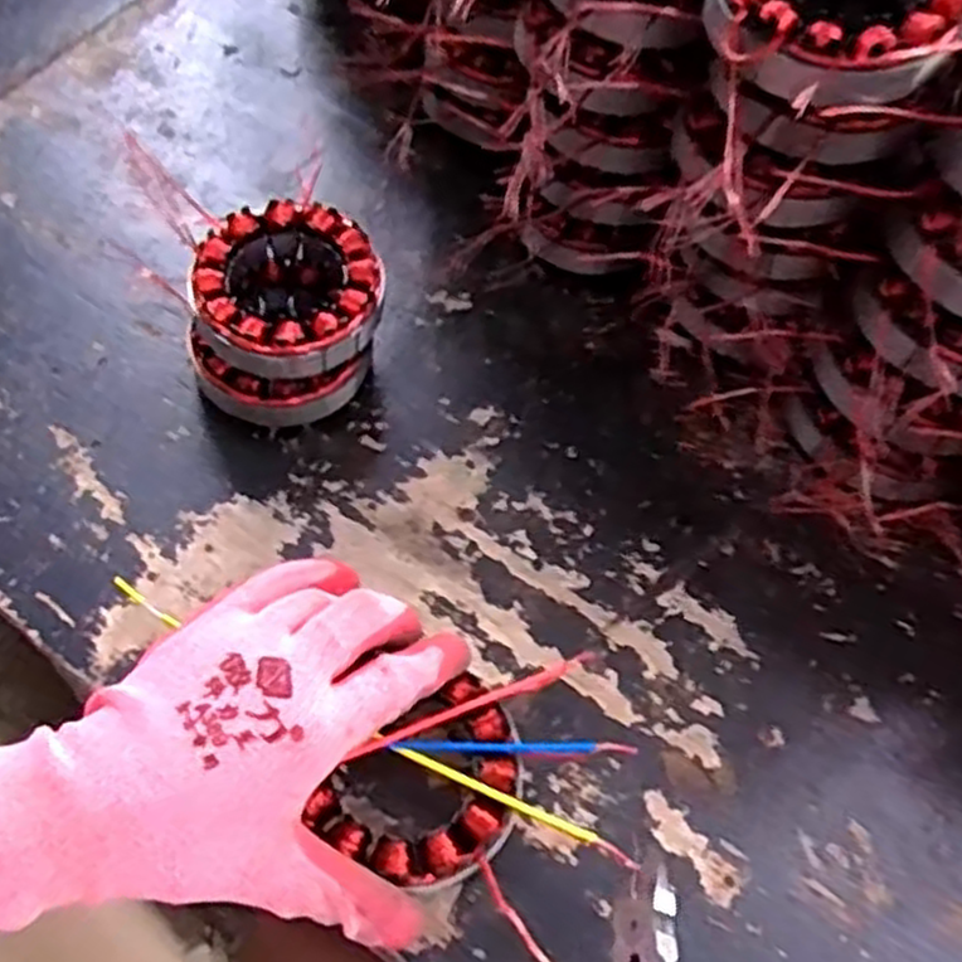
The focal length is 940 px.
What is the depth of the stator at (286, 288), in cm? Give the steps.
Endpoints: (188, 288), (384, 288)
Actual size ≈ 9.1 cm
Apparent size = 384 − 188 = 196 px
Depth = focal length × actual size ÷ apparent size = 940 × 9.1 ÷ 196 = 43.6 cm
